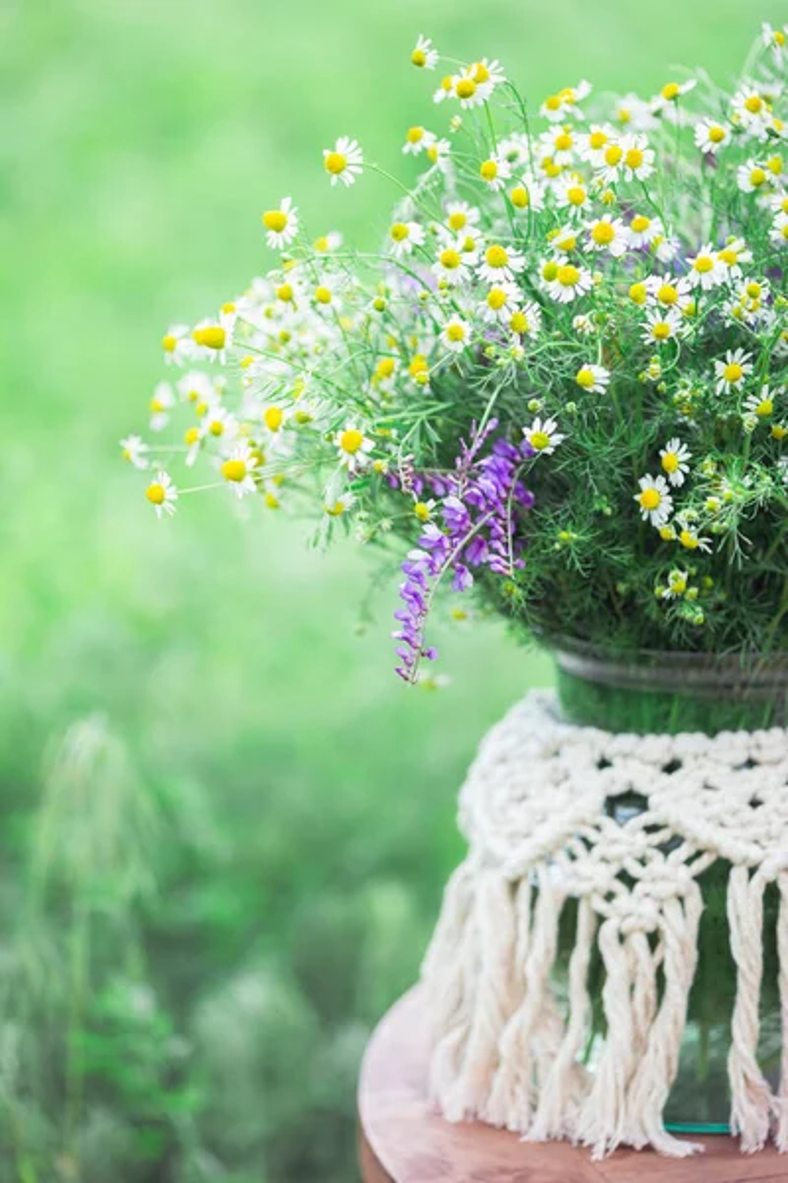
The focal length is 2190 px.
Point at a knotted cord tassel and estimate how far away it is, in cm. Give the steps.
Position in the image: (747, 1012)
Edge pixels: (743, 868), (749, 1152)
Size in the image = sqrt((749 - 743)^2 + (1152 - 868)^2) = 284 px
Actual size: about 12.0 cm
Distance from the camera = focal length * actual size / size in the image = 2190 * 12.0 / 284 = 92.5 cm
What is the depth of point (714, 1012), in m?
0.956
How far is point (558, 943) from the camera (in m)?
0.971
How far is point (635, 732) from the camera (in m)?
0.965
